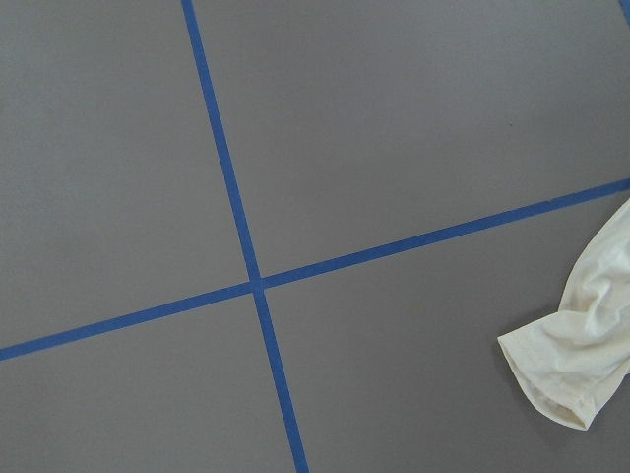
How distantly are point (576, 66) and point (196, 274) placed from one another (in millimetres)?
392

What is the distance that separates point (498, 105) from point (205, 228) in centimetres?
28.6

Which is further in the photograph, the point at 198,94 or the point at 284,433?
the point at 198,94

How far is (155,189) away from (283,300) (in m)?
0.151

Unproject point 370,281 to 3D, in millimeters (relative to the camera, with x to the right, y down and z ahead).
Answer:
(47, 36, 394)

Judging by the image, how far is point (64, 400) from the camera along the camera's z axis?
0.384 meters

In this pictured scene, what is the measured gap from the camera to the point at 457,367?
15.07 inches

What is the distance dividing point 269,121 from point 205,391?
0.242m

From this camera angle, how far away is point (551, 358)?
37.3 cm

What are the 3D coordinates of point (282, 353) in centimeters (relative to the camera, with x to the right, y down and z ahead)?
(-2.8, 9.6, 38.7)

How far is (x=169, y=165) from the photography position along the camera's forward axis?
0.413 meters

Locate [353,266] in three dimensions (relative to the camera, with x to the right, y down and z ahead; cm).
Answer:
(3.3, 2.4, 39.6)

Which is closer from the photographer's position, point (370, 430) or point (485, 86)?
point (370, 430)

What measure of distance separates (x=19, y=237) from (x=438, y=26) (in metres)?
0.427

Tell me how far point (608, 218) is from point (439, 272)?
15.7 cm

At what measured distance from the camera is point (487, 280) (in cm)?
39.3

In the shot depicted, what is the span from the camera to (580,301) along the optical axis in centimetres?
38.5

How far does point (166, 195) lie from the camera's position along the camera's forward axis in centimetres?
40.8

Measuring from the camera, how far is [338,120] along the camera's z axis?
0.416 meters

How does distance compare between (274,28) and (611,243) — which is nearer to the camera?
(611,243)

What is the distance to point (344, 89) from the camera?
0.420 m
